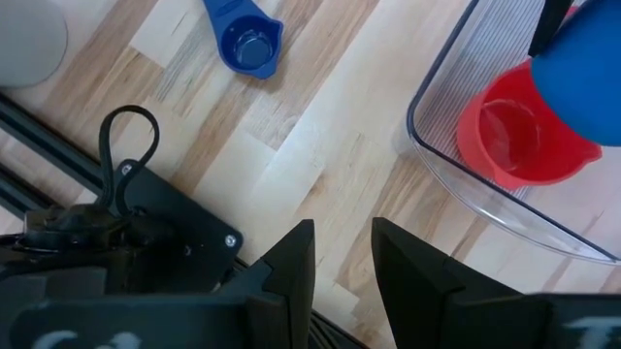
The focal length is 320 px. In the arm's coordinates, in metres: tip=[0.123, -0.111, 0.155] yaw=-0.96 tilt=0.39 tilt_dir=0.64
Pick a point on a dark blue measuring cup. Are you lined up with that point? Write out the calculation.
Dark blue measuring cup: at (248, 33)
Going straight down, the gripper lands at: (328, 207)
Error right in the picture ≈ -0.070 m
Error up in the picture ≈ 0.155 m
Picture right, in the arm's axes = (cos(yaw), sin(yaw)) = (cos(-0.96), sin(-0.96)) = (0.574, -0.819)
Picture up, in the arm's axes = (-sin(yaw), cos(yaw)) = (0.819, 0.574)
Move = error right × picture right + error up × picture up = -0.070 × (0.574, -0.819) + 0.155 × (0.819, 0.574) = (0.087, 0.146) m
Goal = tip + move = (0.123, -0.111) + (0.087, 0.146) = (0.210, 0.035) m
Length of the move = √(0.087² + 0.146²) = 0.170 m
Lined up (within 0.02 m)? 0.170 ≥ 0.02, so no
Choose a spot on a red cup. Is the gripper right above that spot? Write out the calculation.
Red cup: at (522, 149)
Going straight down, the gripper lands at: (328, 207)
Error right in the picture ≈ 0.164 m
Error up in the picture ≈ 0.049 m
Picture right, in the arm's axes = (cos(yaw), sin(yaw)) = (cos(-0.96), sin(-0.96)) = (0.574, -0.819)
Picture up, in the arm's axes = (-sin(yaw), cos(yaw)) = (0.819, 0.574)
Move = error right × picture right + error up × picture up = 0.164 × (0.574, -0.819) + 0.049 × (0.819, 0.574) = (0.134, -0.106) m
Goal = tip + move = (0.123, -0.111) + (0.134, -0.106) = (0.257, -0.217) m
Length of the move = √(0.134² + (-0.106)²) = 0.171 m
Lined up (within 0.02 m)? 0.171 ≥ 0.02, so no
